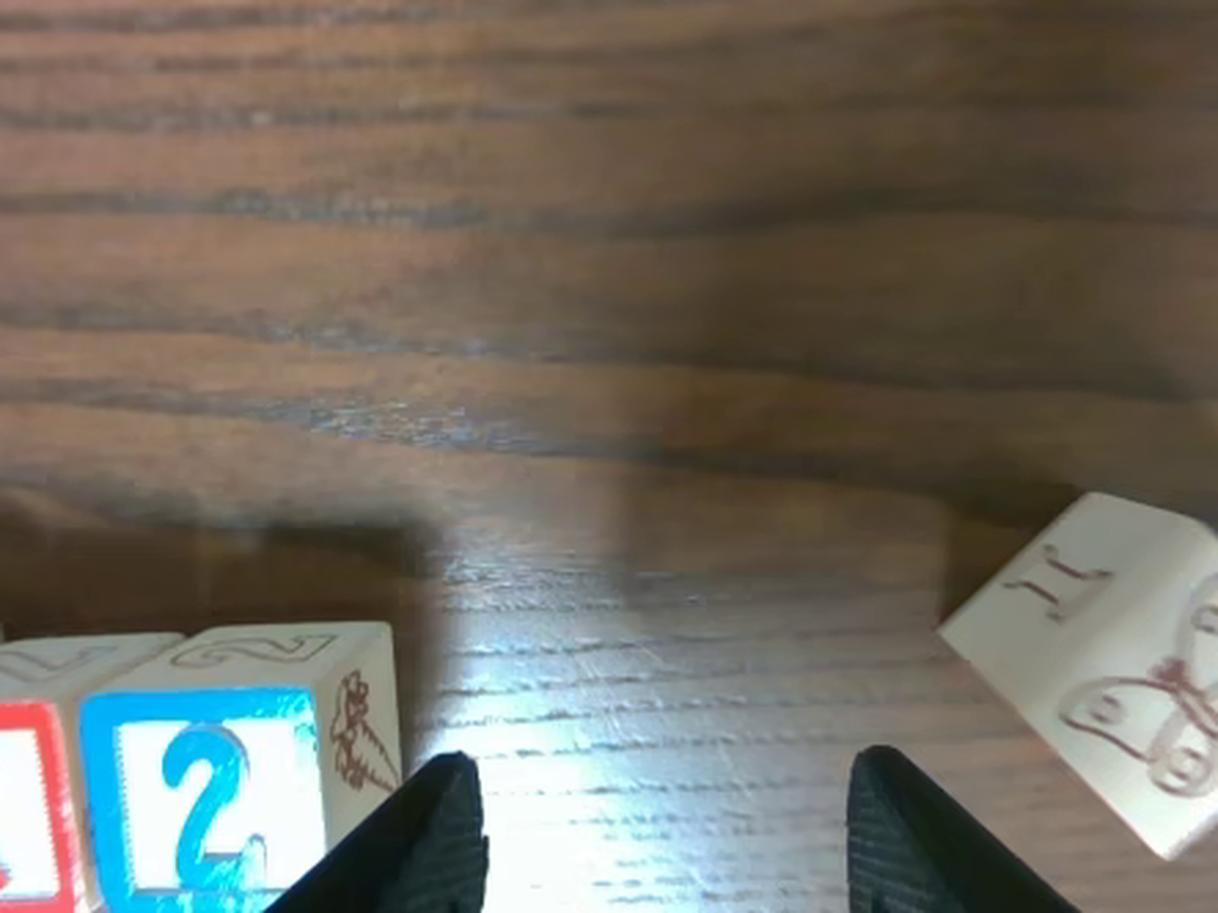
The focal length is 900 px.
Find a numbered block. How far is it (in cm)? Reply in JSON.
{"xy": [243, 732], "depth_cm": 10.6}
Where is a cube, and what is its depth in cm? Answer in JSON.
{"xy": [1153, 661], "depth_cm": 10.2}
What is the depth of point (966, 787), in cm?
13.6
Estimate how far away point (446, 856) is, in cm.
8.0
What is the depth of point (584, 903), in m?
0.140
